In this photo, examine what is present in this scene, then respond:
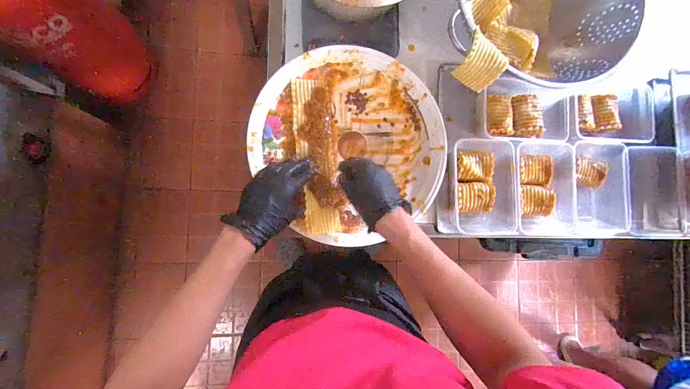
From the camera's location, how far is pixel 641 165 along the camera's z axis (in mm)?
693

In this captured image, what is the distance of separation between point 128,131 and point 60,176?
1.044ft

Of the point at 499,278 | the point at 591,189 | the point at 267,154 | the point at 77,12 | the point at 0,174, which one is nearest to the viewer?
the point at 267,154

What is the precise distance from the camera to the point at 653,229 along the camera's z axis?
65.3 cm

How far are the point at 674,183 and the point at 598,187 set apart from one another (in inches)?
5.84

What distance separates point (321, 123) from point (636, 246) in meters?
1.715

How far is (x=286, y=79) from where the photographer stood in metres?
0.558

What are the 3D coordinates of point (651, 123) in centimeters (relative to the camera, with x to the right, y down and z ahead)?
(64.8, -15.1, 67.3)

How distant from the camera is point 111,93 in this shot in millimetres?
1045

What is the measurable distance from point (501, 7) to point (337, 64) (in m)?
0.328

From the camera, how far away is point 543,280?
5.018ft

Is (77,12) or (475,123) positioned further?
(77,12)

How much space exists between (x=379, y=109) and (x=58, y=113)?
35.90 inches

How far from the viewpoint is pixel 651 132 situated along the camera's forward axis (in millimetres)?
663

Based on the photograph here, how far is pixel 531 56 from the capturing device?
57.9cm

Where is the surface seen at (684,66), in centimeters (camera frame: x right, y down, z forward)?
(94.7, -35.8, 89.0)

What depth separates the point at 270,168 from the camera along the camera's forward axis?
515mm

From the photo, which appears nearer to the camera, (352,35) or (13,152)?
(352,35)

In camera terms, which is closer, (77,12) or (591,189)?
(591,189)

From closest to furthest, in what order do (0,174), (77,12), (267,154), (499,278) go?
(267,154)
(0,174)
(77,12)
(499,278)

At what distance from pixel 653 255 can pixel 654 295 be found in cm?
18.5

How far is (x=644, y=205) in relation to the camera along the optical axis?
66.8 cm

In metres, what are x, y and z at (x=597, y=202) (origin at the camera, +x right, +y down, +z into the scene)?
(0.509, 0.015, 0.639)
